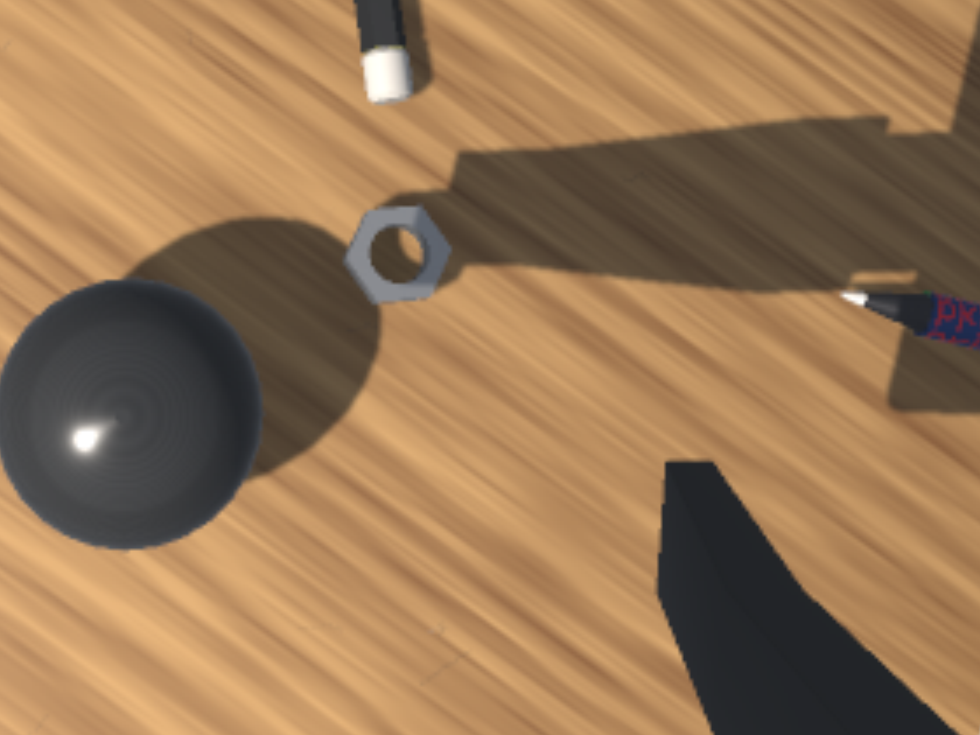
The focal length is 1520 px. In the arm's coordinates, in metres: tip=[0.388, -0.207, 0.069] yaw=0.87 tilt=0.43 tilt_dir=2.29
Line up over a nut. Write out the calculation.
Nut: at (428, 246)
Going straight down, the gripper lands at: (266, 468)
Error right in the picture ≈ 0.028 m
Error up in the picture ≈ 0.038 m
Picture right, in the arm's axes = (cos(yaw), sin(yaw)) = (cos(0.87), sin(0.87)) = (0.645, 0.764)
Picture up, in the arm's axes = (-sin(yaw), cos(yaw)) = (-0.764, 0.645)
Move = error right × picture right + error up × picture up = 0.028 × (0.645, 0.764) + 0.038 × (-0.764, 0.645) = (-0.011, 0.046) m
Goal = tip + move = (0.388, -0.207) + (-0.011, 0.046) = (0.377, -0.161) m
Length of the move = √((-0.011)² + 0.046²) = 0.047 m
Lined up before the move (within 0.02 m)? 0.047 ≥ 0.02, so no
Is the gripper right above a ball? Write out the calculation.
Ball: at (127, 414)
Going straight down, the gripper lands at: (266, 468)
Error right in the picture ≈ -0.022 m
Error up in the picture ≈ 0.011 m
Picture right, in the arm's axes = (cos(yaw), sin(yaw)) = (cos(0.87), sin(0.87)) = (0.645, 0.764)
Picture up, in the arm's axes = (-sin(yaw), cos(yaw)) = (-0.764, 0.645)
Move = error right × picture right + error up × picture up = -0.022 × (0.645, 0.764) + 0.011 × (-0.764, 0.645) = (-0.023, -0.010) m
Goal = tip + move = (0.388, -0.207) + (-0.023, -0.010) = (0.365, -0.217) m
Length of the move = √((-0.023)² + (-0.010)²) = 0.025 m
Lined up (within 0.02 m)? 0.025 ≥ 0.02, so no
